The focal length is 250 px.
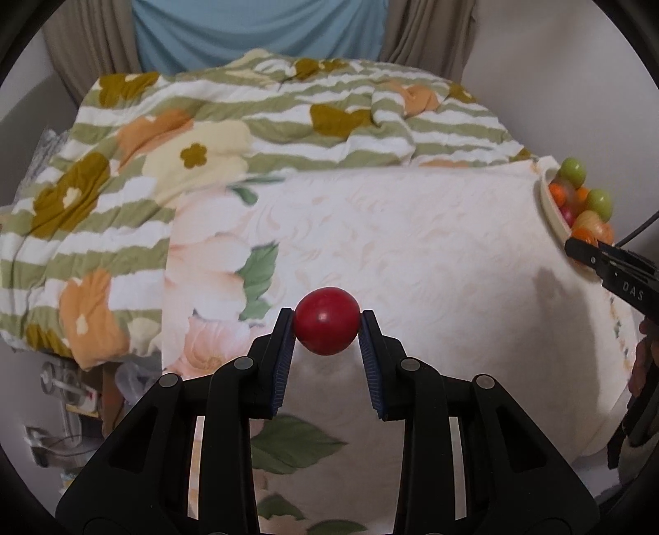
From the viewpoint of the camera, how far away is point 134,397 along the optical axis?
399 mm

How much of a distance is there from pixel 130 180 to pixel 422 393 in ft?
2.252

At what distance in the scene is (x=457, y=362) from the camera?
17.1 centimetres

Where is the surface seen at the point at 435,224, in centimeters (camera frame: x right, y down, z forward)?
(10.7, -2.8, 23.7)

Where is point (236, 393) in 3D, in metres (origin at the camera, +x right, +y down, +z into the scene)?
(-0.026, 0.040, 0.060)

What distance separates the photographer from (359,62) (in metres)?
0.907

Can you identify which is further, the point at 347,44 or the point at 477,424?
the point at 347,44

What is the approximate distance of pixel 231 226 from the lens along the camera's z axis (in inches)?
8.70

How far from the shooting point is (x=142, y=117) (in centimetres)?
50.3

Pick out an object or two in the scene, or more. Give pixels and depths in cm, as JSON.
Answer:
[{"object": "floral tablecloth", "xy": [411, 231], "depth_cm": 23.1}]

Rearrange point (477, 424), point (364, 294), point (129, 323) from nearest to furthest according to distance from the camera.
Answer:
point (477, 424)
point (364, 294)
point (129, 323)

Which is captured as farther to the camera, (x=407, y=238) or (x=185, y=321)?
(x=407, y=238)

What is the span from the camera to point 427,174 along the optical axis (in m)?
0.276

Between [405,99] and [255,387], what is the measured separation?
33.46 inches

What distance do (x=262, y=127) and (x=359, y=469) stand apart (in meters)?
0.646

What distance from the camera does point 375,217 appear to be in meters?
0.236

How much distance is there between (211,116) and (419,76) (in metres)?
0.902

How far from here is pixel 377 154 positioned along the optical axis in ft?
1.577
